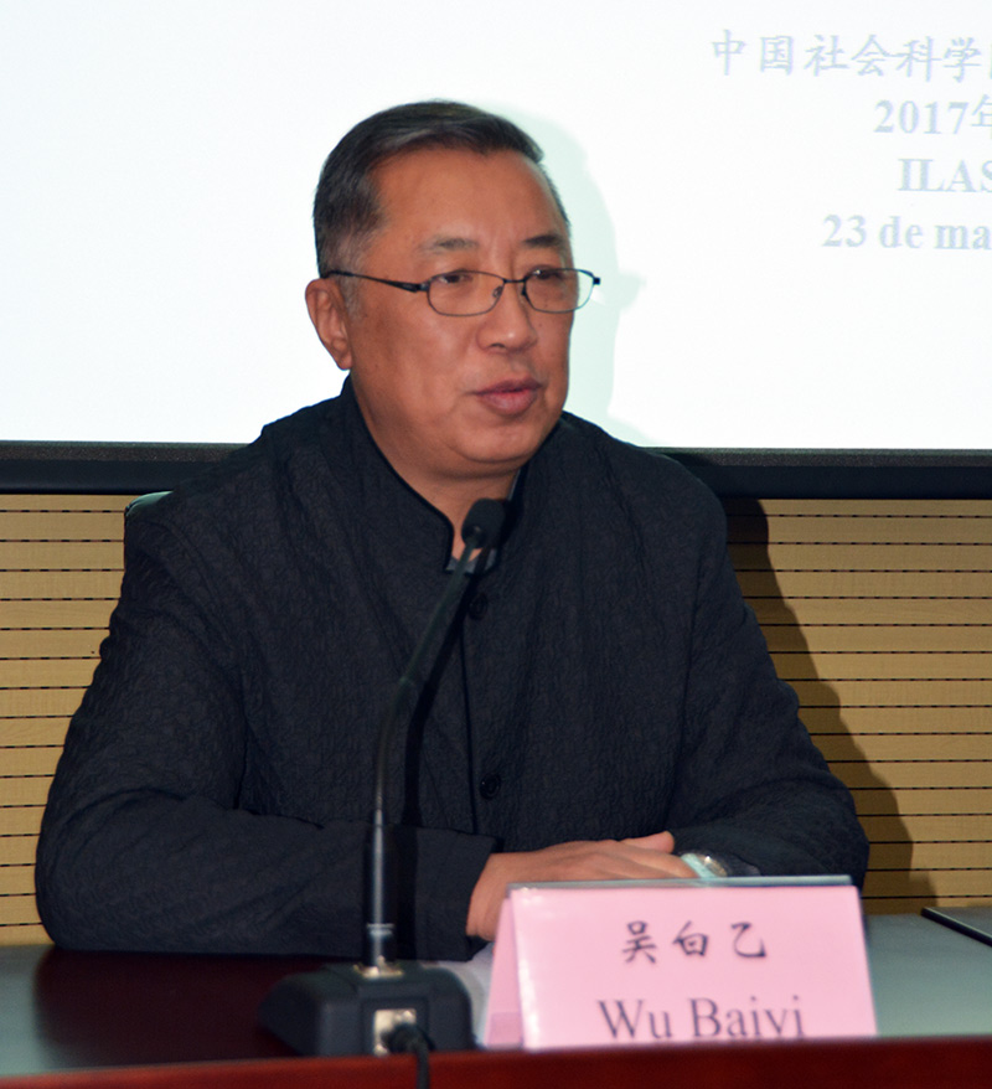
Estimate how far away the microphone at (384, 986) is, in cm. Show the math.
Edges: (478, 501), (443, 1051)
Actual span parallel to the image plane ≈ 23.4 cm
Span in pixels = √((478 − 443)² + (1051 − 501)²) = 551 px
Focal length ≈ 3270 px
Depth = focal length × actual span / span in pixels = 3270 × 23.4 / 551 = 138.9 cm
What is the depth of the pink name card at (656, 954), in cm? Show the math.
Edges: (491, 969), (867, 954)
Actual span parallel to the image plane ≈ 16.1 cm
Span in pixels = √((867 − 491)² + (969 − 954)²) = 376 px
Depth = focal length × actual span / span in pixels = 3270 × 16.1 / 376 = 140.0 cm
